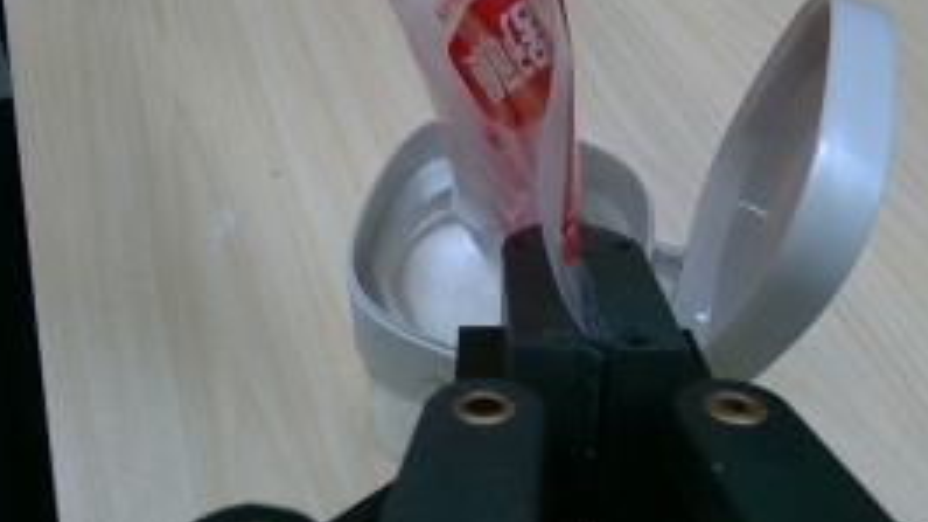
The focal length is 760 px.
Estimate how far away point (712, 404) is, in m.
0.075
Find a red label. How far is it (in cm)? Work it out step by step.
Location: (499, 43)
Endpoints: (474, 2), (536, 116)
Span in pixels = sqrt((536 - 474)**2 + (116 - 2)**2) = 130 px
Physical span ~ 2.1 cm
Distance = focal length * physical span / span in pixels = 760 * 2.1 / 130 = 12.3 cm
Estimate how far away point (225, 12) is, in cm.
38.3
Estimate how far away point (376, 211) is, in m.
0.201
